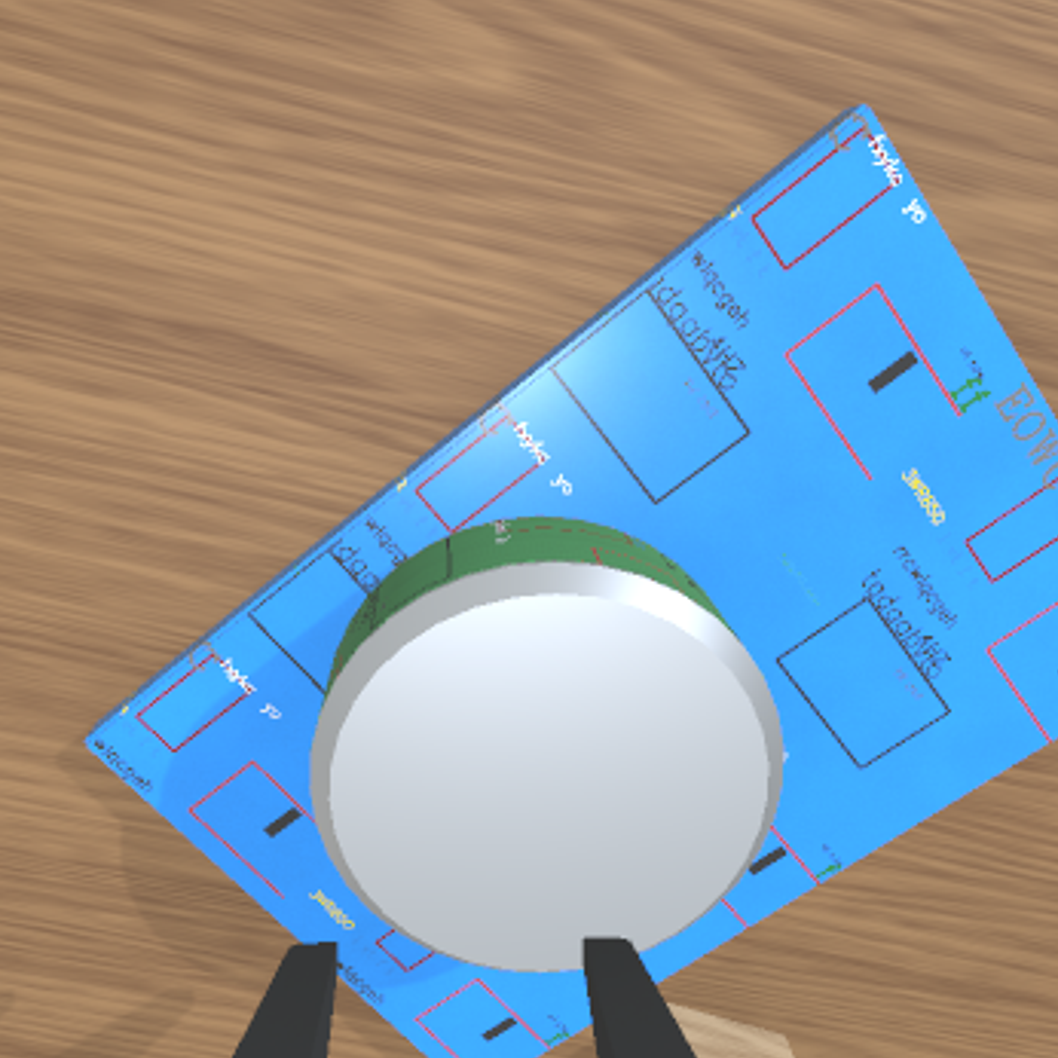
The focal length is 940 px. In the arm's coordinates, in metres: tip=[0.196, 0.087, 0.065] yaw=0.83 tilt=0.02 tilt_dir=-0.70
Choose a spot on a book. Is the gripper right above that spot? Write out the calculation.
Book: at (790, 496)
Spot straight below the gripper: (457, 842)
Offset right in the image: about 0.065 m
Offset up in the image: about 0.053 m
Image right, in the arm's axes = (cos(yaw), sin(yaw)) = (cos(0.83), sin(0.83)) = (0.675, 0.738)
Image up, in the arm's axes = (-sin(yaw), cos(yaw)) = (-0.738, 0.675)
Move = offset right * image right + offset up * image up = 0.065 * (0.675, 0.738) + 0.053 * (-0.738, 0.675) = (0.005, 0.084) m
Goal = tip + move = (0.196, 0.087) + (0.005, 0.084) = (0.201, 0.171) m
Length of the move = sqrt(0.005^2 + 0.084^2) = 0.084 m
Lined up (within 0.02 m)? 0.084 >= 0.02, so no
